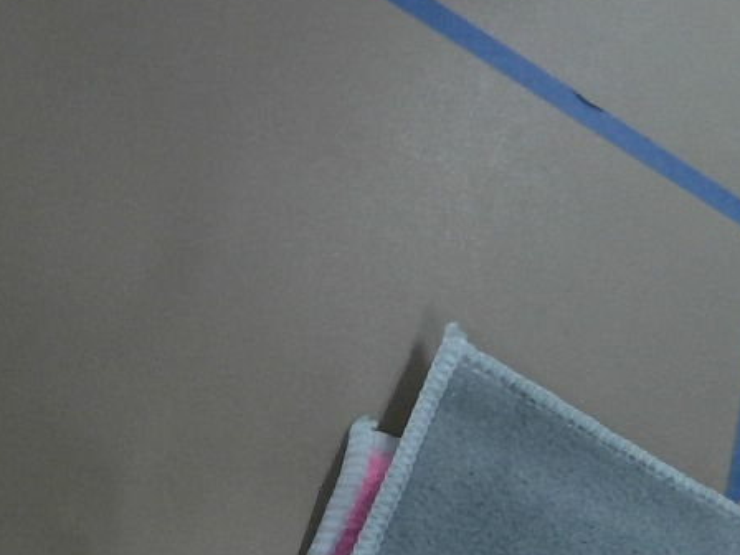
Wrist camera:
nearer of pixel (570, 114) and pixel (317, 223) - pixel (317, 223)
pixel (689, 324) depth from viewpoint - 0.267 m
pixel (61, 56) distance to camera - 0.196 m
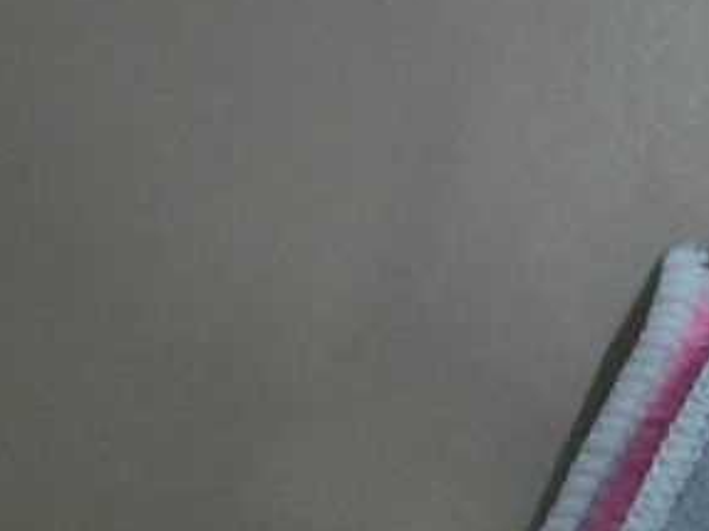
pixel (308, 204) depth from viewpoint - 0.170 m
pixel (707, 316) distance to camera - 0.181 m
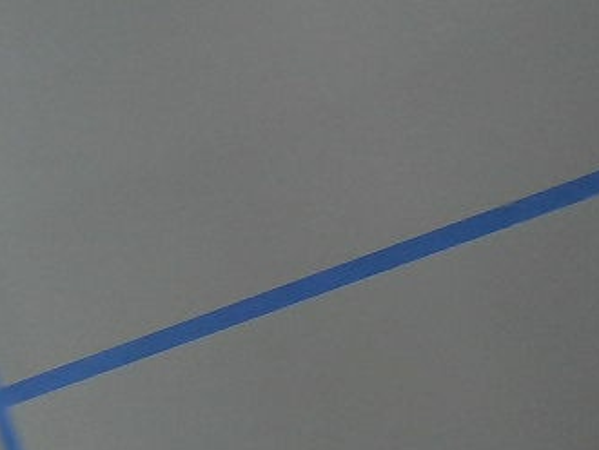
pixel (527, 313) depth from viewpoint - 0.388 m
pixel (220, 122) distance to camera - 0.412 m
